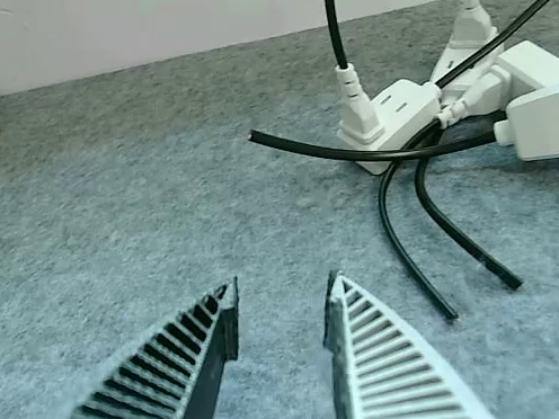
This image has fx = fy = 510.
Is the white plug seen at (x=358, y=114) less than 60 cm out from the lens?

yes

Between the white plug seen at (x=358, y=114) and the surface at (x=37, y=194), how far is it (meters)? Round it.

0.23

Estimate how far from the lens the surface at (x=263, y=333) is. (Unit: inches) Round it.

8

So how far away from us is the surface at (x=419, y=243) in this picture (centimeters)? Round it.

22

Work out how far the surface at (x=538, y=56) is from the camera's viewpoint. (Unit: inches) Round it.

10

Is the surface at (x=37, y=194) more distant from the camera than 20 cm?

yes

